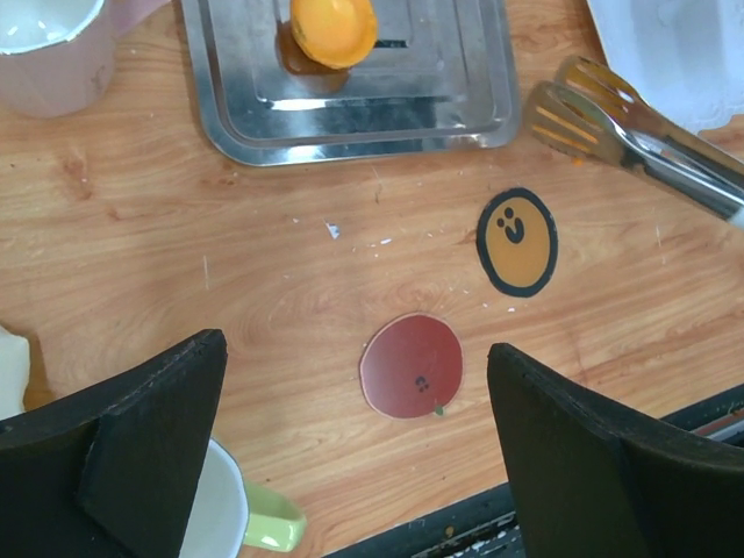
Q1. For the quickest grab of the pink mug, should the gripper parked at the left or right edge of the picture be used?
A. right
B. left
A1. B

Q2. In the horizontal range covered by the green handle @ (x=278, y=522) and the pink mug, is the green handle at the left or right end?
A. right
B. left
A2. A

